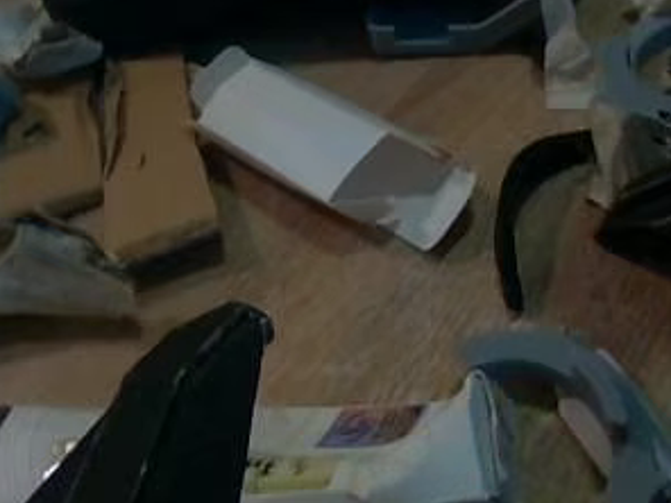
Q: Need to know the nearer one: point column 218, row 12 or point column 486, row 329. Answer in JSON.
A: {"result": "point column 486, row 329"}
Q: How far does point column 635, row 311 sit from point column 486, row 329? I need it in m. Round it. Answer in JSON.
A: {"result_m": 0.04}
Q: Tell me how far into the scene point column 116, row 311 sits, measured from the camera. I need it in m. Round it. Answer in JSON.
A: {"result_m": 0.31}
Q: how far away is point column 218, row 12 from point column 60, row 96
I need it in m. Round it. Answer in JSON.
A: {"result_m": 0.08}
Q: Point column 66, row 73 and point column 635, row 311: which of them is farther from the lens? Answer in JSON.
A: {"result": "point column 66, row 73"}
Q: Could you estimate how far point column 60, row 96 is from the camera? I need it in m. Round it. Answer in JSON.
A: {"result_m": 0.40}
